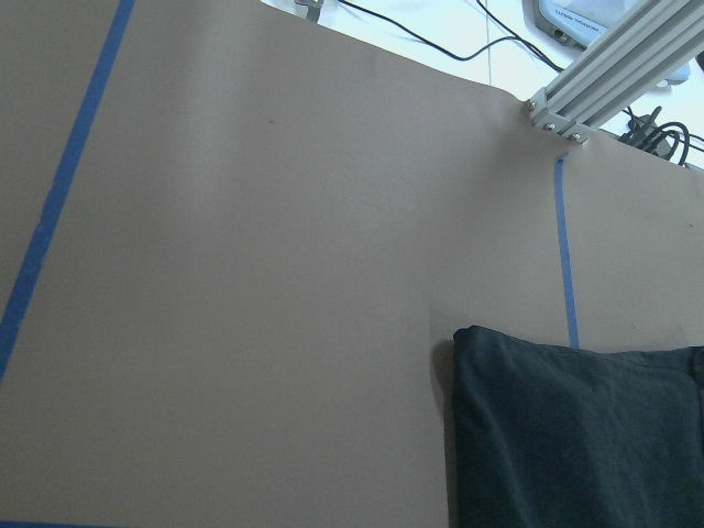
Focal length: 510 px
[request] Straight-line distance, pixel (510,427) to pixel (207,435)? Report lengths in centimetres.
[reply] About 21.3 centimetres apart.
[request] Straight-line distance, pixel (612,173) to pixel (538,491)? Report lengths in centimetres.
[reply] About 33.5 centimetres apart.
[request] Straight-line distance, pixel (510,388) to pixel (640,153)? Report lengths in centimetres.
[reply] About 34.4 centimetres apart.
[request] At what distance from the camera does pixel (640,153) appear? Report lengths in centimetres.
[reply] Estimated at 56.2 centimetres.
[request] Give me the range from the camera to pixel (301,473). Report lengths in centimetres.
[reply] I'd estimate 30.9 centimetres.
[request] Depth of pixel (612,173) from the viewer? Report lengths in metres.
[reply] About 0.530 metres from the camera.
